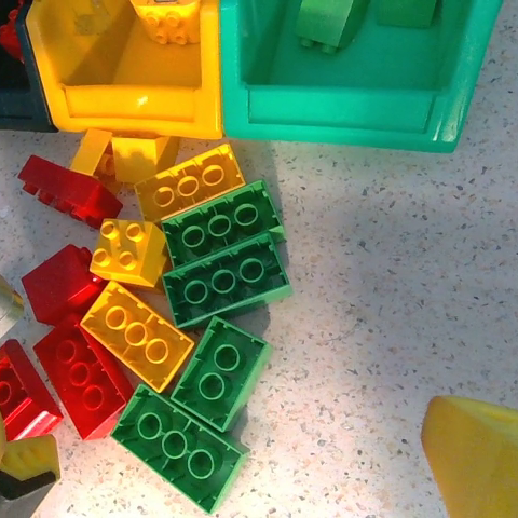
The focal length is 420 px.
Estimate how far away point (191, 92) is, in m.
0.240
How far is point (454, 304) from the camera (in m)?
0.209
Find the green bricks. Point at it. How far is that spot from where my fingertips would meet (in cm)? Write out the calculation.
Where the fingertips would meet: at (211, 420), depth ≈ 9.3 cm
Green bricks: at (177, 448), depth ≈ 20.9 cm
Forward = object depth − fingertip depth = 20.9 − 9.3 = 11.6 cm
Right of the fingertips ≈ -1.5 cm
Down from the fingertips ≈ 5.7 cm
Straight-line distance = √(forward² + right² + down²) = √(11.6² + (-1.5)² + 5.7²) = 13.0 cm
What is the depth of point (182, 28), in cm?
29.5
